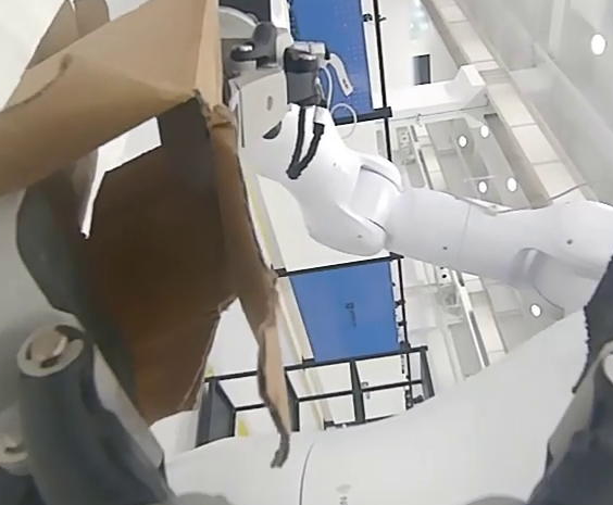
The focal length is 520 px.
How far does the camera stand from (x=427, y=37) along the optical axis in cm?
670.2

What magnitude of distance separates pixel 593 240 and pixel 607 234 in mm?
15

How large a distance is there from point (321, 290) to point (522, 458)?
3539 mm

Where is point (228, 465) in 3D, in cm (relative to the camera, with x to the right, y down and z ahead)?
(-7.2, 19.8, 51.0)

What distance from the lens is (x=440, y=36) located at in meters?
6.71

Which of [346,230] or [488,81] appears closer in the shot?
[346,230]

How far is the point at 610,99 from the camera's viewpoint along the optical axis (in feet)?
16.29

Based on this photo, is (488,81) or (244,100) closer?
(244,100)

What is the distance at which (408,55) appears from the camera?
22.053 ft

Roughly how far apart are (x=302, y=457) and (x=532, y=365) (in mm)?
224

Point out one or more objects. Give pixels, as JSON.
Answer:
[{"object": "carton", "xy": [144, 130]}]

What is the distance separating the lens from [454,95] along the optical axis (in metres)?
6.46

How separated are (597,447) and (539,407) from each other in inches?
15.31

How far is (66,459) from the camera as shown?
7.3cm

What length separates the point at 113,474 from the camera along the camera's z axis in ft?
0.24

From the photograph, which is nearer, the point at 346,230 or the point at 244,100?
the point at 244,100

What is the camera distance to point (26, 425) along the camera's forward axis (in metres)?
0.08

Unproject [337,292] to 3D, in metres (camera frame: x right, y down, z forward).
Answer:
(0.232, 0.296, 3.924)
